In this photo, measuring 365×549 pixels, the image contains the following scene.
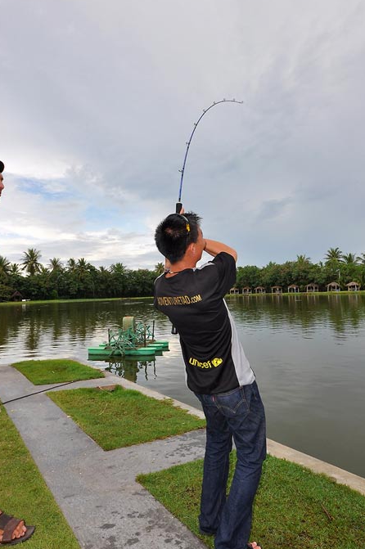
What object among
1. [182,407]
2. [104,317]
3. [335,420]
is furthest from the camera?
[104,317]

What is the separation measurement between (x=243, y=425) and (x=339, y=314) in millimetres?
36070

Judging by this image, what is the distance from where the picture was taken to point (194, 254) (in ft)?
8.66

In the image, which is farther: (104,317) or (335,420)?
(104,317)

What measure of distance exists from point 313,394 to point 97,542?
8.89 m

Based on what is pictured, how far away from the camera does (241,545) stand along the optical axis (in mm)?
2548

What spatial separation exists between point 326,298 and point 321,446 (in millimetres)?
70607

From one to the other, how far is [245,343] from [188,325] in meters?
18.5

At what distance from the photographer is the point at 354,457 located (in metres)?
6.65

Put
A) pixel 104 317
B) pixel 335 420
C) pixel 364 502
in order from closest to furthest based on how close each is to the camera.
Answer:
pixel 364 502 → pixel 335 420 → pixel 104 317

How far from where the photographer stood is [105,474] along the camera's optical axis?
12.7 ft

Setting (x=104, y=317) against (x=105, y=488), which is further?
(x=104, y=317)

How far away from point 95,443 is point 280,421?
494cm

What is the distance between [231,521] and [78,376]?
679 centimetres

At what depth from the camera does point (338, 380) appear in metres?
12.2

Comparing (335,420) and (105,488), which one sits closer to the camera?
(105,488)

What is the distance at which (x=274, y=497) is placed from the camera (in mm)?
3395

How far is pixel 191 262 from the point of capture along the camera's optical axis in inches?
104

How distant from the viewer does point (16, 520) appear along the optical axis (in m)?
2.88

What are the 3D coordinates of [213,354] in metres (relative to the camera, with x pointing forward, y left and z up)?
(2.56, -0.20, -0.54)

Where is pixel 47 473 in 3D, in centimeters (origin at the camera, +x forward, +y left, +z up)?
(390, 138, -204)

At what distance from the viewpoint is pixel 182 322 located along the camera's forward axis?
2.57 meters

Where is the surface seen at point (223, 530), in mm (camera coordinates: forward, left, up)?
(2525, -257, -1658)
